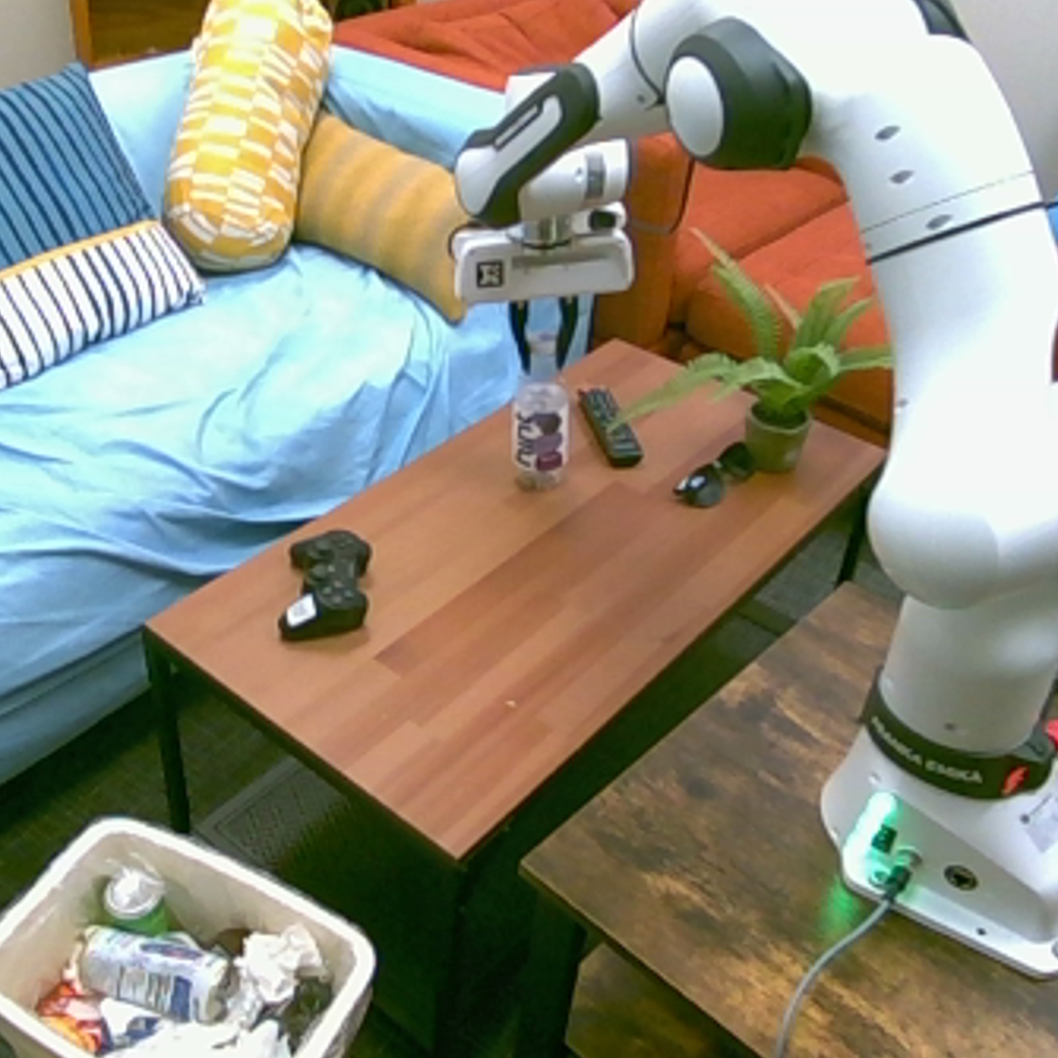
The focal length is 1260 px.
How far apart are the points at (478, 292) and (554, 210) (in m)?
0.190
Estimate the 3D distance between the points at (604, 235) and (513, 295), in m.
0.119
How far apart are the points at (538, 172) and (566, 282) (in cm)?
27.9
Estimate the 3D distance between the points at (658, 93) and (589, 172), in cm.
20.8
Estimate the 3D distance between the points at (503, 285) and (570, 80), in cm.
36.3
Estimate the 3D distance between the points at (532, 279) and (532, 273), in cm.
0.7
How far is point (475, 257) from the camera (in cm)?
137.7
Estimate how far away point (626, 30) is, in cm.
102.4
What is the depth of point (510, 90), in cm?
128.7
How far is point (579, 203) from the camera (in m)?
1.235
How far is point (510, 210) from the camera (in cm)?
120.0
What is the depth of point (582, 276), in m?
1.398
